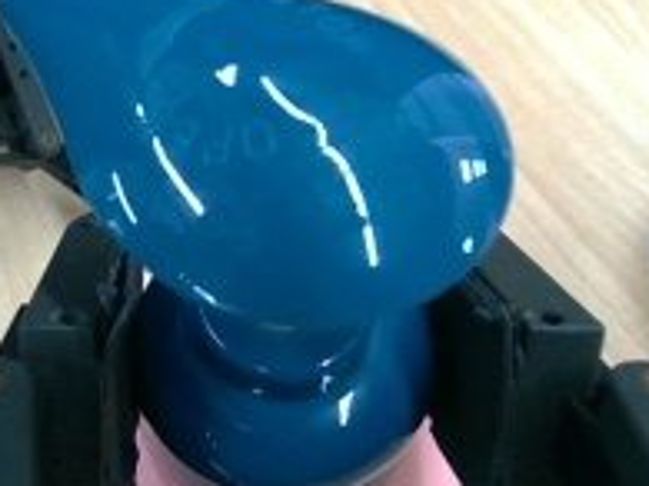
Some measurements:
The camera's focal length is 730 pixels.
### What's the camera's distance to point (124, 271) (m)?
0.085

### I'm trying to tell which is farther from the camera, point (414, 247) or point (567, 81).
point (567, 81)

### How far into the scene is point (544, 391), counting from the camera (m)?
0.079

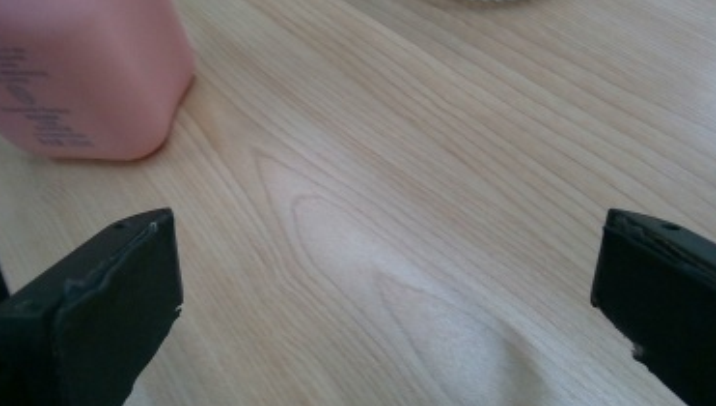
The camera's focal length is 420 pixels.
### What's the camera's distance to point (408, 89) (m)?
0.185

### I'm trying to tell which is farther from the camera, point (533, 188) or point (427, 319).
point (533, 188)

### How far into the scene is point (271, 107), counting from the camera (m)?
0.185

